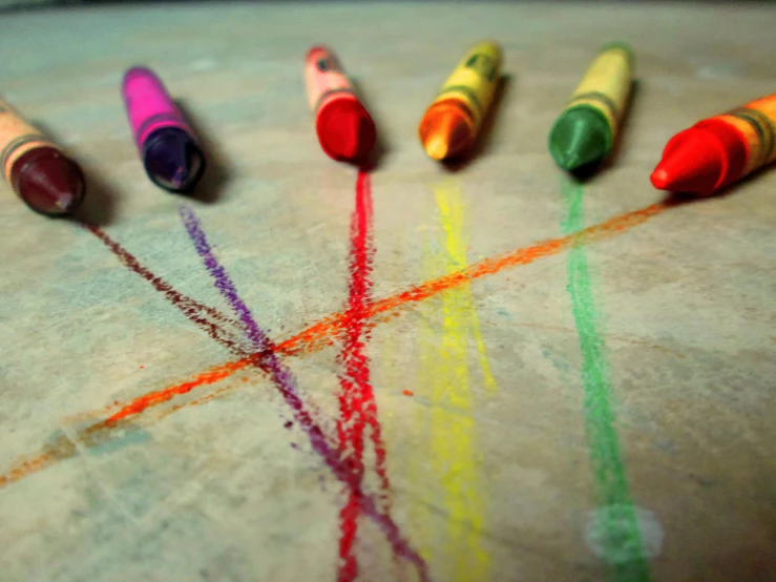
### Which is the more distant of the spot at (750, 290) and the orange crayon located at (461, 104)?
the orange crayon located at (461, 104)

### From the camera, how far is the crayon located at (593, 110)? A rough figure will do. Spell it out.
sixteen centimetres

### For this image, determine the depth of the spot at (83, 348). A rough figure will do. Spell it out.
thirteen centimetres

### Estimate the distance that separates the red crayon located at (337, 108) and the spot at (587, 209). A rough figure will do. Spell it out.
four centimetres

